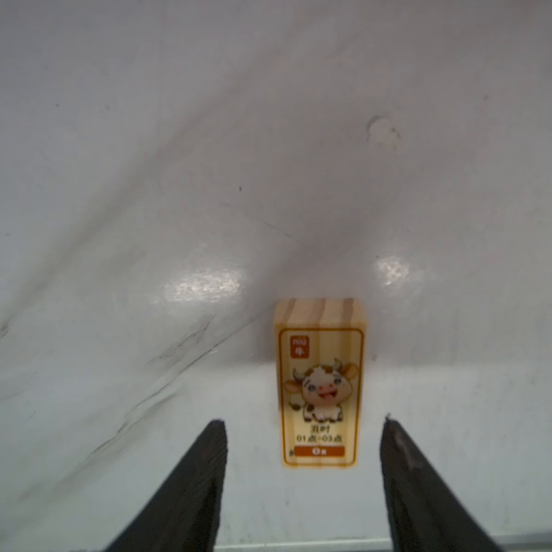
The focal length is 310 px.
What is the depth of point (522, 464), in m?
0.132
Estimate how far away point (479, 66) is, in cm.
8.2
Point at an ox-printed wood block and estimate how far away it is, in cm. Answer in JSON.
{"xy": [320, 326], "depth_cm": 9.4}
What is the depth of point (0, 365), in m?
0.121
